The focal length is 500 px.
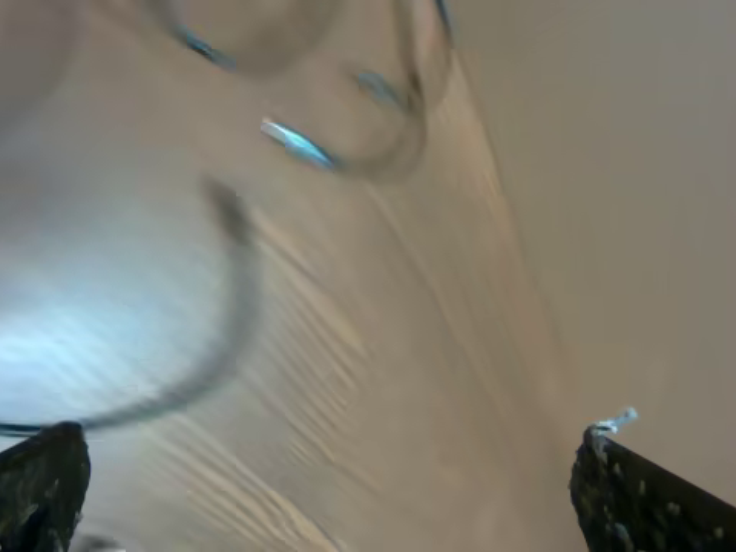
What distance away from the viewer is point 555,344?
68.6cm

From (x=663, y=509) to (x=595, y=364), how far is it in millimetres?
686

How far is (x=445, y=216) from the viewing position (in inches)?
17.82

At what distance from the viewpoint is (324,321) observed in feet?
1.134

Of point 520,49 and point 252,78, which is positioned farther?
point 520,49

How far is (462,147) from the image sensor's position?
46.3 cm

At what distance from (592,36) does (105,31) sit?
1.160ft

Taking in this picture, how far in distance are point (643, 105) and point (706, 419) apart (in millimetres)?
463

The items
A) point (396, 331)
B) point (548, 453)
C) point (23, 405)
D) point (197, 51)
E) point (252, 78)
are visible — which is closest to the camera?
point (23, 405)

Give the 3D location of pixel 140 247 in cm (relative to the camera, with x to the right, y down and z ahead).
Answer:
(-11.4, -1.4, 24.1)

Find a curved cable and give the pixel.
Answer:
(233, 313)

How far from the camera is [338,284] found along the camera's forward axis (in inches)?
13.88

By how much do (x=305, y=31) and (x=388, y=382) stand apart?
26.6 centimetres

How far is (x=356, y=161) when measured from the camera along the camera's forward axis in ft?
1.171

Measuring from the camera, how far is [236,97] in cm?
27.6

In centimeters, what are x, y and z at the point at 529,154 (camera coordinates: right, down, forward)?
(15.9, -12.0, 50.3)

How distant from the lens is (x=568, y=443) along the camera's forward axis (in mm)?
769

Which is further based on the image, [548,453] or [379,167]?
[548,453]
